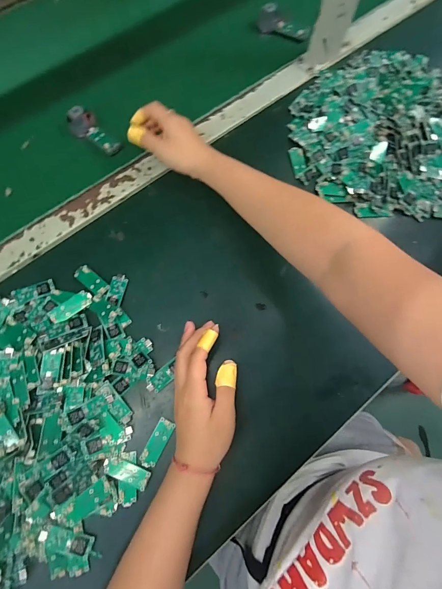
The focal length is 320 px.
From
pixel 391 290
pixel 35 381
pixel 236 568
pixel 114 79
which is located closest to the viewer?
pixel 391 290

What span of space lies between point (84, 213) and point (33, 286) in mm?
118

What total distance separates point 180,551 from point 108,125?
727 mm

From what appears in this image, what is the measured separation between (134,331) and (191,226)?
0.519 ft

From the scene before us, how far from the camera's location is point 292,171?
1.509 ft

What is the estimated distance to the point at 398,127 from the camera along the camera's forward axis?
0.452 meters

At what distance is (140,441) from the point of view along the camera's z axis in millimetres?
352

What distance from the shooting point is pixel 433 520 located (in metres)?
0.184

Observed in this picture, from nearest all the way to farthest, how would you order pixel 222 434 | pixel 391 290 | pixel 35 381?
pixel 391 290
pixel 222 434
pixel 35 381

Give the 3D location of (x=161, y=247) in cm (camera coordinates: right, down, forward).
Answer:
(-8.0, -6.3, 42.5)

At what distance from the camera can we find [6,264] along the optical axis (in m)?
0.410

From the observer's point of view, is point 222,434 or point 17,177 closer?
point 222,434

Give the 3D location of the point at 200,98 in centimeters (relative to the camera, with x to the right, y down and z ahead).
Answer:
(-4.4, -43.2, 70.2)

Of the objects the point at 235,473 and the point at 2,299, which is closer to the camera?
the point at 235,473

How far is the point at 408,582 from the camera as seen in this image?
169 mm

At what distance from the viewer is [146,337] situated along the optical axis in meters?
0.383

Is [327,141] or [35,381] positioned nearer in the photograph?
[35,381]

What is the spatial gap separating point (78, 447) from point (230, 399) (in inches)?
6.82

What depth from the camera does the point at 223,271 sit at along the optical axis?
41.4 centimetres

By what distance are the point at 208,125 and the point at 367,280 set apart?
1.157 feet

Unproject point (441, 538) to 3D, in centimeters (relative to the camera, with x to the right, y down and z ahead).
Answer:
(12.0, 13.2, 17.3)

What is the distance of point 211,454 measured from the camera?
0.301 m

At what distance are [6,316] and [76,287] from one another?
0.086m
